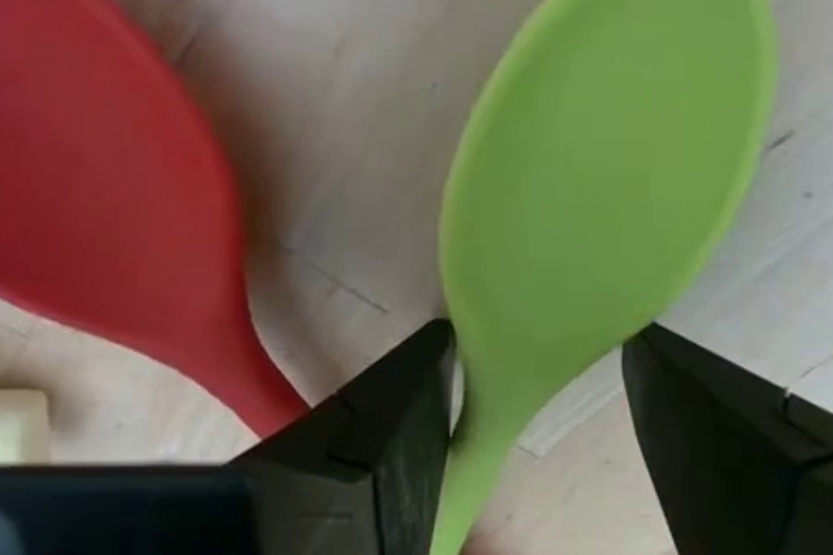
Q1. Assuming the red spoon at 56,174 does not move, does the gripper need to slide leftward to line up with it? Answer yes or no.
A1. Yes

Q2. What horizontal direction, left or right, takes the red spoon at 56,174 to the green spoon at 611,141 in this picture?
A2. right

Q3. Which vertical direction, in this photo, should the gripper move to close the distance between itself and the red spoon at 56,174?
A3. up

